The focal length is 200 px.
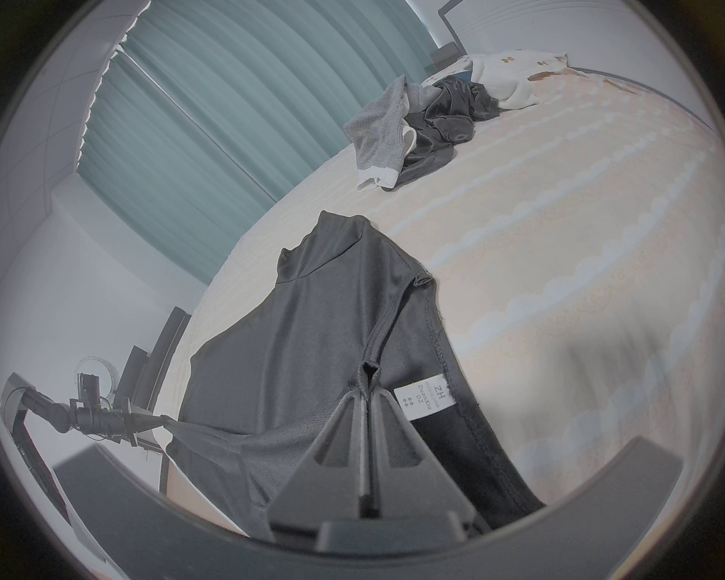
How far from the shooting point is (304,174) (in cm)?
139.4

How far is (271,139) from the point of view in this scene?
1.17 meters

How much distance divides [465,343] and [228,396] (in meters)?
0.30

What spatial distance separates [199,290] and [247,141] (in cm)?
189.5

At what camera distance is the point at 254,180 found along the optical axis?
1380 millimetres

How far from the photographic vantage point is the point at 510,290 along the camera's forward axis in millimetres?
111

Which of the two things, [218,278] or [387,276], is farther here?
[218,278]

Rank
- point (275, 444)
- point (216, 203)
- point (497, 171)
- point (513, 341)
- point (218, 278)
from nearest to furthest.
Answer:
point (513, 341) < point (275, 444) < point (497, 171) < point (218, 278) < point (216, 203)

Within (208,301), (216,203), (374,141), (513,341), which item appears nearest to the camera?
(513,341)

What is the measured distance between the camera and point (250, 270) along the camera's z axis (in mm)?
546

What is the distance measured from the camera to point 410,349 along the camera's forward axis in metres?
0.13

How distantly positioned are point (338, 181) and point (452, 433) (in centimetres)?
61.1

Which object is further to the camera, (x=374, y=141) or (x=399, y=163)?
(x=374, y=141)

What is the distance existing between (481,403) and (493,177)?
22.5 cm

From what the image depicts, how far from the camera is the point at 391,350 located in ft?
0.45

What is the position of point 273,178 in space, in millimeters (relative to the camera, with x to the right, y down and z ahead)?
(-719, -914, 1388)

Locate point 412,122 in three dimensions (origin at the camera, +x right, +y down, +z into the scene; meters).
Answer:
(0.087, -0.284, 0.263)

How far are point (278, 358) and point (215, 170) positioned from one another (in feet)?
6.21

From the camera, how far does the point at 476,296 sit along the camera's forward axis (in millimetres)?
125

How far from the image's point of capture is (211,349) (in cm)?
37.1

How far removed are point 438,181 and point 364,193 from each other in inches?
6.15

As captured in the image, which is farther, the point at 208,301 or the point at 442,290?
the point at 208,301

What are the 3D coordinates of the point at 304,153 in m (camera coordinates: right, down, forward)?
(-0.434, -1.032, 1.268)
